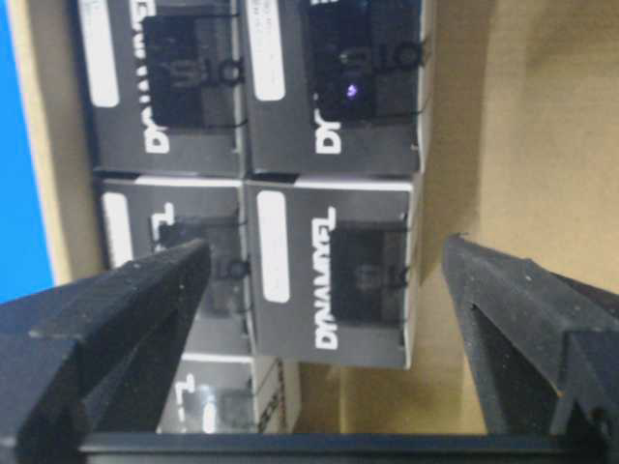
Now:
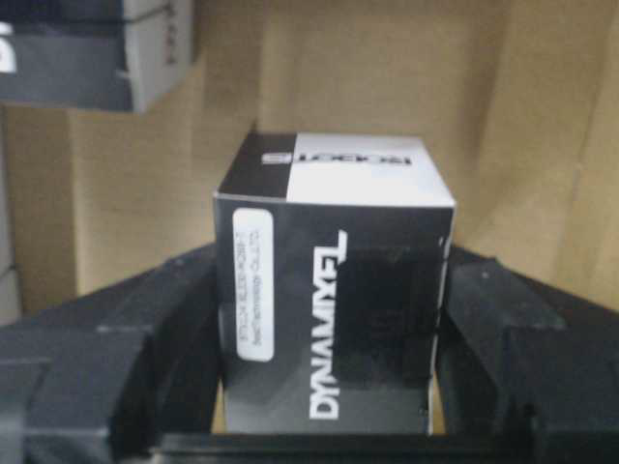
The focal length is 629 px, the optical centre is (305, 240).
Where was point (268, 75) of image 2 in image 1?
[492, 127]
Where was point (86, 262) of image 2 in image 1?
hidden
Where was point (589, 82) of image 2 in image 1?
out of view
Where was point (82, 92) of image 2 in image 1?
[384, 162]
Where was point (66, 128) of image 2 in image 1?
hidden
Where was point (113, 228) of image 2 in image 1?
hidden
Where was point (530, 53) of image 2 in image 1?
out of view
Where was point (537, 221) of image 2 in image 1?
out of view
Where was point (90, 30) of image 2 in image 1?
[391, 121]
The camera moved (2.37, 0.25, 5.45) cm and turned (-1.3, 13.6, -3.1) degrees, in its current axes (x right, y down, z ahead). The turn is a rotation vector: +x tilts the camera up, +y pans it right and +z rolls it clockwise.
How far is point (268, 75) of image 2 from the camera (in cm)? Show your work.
Match in image 1: (492, 127)
Lens distortion: small
Corrected for the turn = (492, 127) rotated by (1.3, -13.6, 3.1) degrees = (344, 123)
Shift in x = 344 - 268 = 76 px
Pixels from centre = 344 - 305 = 39 px
Depth = (focal length × move right - pixels from centre × move ahead) / shift = (629 × 2.37 - 39 × 5.45) / 76 = (1490.73 - 212.55) / 76 = 1278.18 / 76 = 16.8 cm
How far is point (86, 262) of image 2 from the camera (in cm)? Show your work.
Match in image 1: hidden, so can't triangulate
Depth by eye ≈ 19.3 cm
